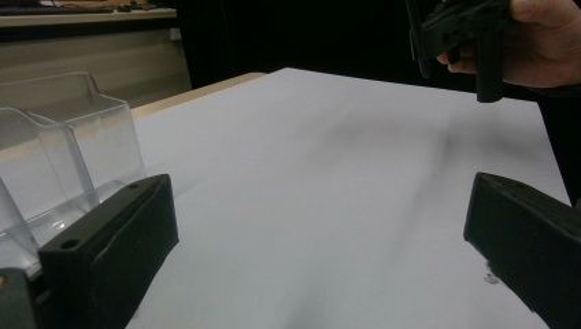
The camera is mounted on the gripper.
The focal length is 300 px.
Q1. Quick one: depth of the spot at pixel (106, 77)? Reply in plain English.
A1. The depth is 150.5 centimetres.

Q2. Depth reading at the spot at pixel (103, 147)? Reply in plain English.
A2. It's roughly 20.8 centimetres from the lens.

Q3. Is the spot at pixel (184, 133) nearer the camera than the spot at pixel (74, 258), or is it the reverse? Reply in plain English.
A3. It's the spot at pixel (74, 258).

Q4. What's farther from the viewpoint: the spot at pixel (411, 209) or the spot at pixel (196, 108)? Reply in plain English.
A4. The spot at pixel (196, 108), by depth.

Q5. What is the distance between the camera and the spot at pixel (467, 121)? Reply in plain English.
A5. It's 42.9 centimetres away.

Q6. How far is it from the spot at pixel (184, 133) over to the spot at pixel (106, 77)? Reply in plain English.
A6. About 144.3 centimetres.

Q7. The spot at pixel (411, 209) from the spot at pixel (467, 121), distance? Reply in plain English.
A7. Estimated: 25.1 centimetres.

